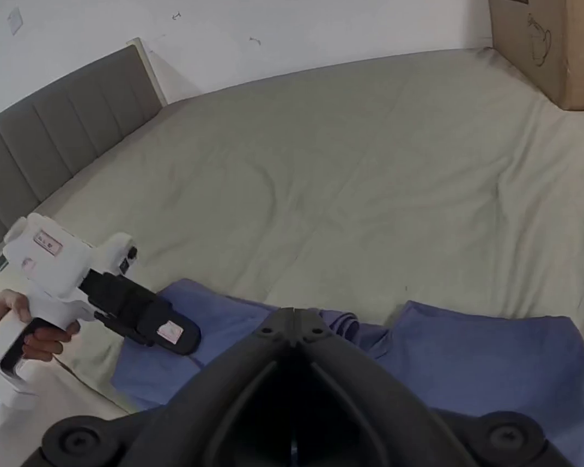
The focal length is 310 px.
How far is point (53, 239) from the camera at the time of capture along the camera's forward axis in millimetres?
254

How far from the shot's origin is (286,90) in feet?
3.077

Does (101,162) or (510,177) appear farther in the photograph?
(101,162)

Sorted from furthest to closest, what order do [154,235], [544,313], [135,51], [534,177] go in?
[135,51] > [154,235] > [534,177] > [544,313]

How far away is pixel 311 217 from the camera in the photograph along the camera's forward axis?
1.385 ft

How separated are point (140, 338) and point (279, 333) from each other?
0.787ft

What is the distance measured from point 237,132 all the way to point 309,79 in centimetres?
41.0

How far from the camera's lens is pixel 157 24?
112.4 centimetres

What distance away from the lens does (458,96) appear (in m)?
0.583

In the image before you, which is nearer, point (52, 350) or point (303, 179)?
point (52, 350)

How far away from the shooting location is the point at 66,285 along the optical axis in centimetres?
24.5

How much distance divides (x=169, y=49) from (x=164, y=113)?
1.082 feet

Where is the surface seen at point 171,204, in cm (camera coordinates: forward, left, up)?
(56.3, 22.9, 5.0)

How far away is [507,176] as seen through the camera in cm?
36.1

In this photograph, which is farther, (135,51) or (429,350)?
(135,51)

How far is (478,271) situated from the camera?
0.284 metres

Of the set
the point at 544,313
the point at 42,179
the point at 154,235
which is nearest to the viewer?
the point at 544,313

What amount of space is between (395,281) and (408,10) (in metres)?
1.051

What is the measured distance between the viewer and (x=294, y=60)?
112.0cm

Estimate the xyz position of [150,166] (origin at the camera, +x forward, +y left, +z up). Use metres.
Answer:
(0.764, 0.381, 0.171)

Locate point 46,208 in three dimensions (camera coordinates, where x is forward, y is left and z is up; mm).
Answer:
(793, 786, 46)

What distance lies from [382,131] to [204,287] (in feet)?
1.399

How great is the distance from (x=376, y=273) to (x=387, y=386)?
26.7cm
